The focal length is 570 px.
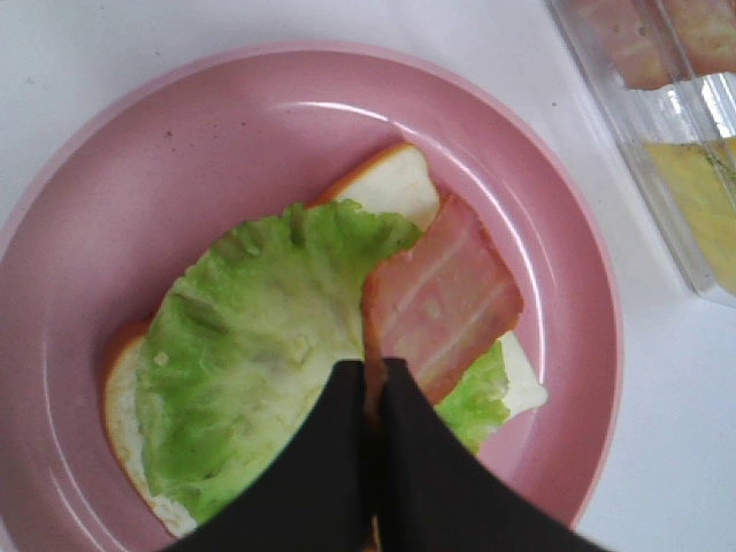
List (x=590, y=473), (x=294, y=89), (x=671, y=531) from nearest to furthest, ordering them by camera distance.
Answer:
(x=294, y=89) → (x=590, y=473) → (x=671, y=531)

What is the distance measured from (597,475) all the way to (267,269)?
0.470 feet

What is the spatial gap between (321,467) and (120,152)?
0.410 feet

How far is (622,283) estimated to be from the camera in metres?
0.249

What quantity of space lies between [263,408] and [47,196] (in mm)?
85

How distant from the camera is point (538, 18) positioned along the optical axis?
22.9 cm

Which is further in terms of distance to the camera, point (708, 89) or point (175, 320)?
point (708, 89)

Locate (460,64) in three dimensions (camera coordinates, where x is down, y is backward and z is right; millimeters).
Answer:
(-72, -220, 36)

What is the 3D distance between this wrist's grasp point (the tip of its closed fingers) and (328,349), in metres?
0.058

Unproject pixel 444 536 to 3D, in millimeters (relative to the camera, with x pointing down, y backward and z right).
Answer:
(30, -61, 8)

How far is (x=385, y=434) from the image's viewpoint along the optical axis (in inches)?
3.55

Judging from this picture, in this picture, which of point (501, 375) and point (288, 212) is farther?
point (501, 375)

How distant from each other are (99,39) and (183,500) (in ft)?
0.471

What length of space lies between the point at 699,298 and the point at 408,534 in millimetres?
250

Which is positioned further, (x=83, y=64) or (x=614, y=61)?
(x=614, y=61)

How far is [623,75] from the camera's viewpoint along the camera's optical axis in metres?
0.220

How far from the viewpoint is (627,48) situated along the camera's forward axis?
210 millimetres

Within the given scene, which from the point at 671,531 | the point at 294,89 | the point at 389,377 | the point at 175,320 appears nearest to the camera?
the point at 389,377

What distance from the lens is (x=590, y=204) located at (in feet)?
0.793

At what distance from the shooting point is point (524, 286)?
0.722ft

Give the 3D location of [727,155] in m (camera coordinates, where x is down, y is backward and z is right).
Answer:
(-0.033, -0.199, 0.125)

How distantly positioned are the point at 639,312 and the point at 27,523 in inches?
9.44

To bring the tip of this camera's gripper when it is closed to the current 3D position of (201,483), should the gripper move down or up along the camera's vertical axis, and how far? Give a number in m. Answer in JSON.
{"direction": "down", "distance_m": 0.036}

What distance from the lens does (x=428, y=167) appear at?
194 millimetres

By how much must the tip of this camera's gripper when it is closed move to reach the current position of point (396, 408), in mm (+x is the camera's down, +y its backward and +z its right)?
(-5, 26, 5)

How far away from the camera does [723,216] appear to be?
216mm

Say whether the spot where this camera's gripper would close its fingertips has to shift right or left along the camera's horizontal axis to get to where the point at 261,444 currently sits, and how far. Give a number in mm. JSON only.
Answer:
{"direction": "left", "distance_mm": 31}
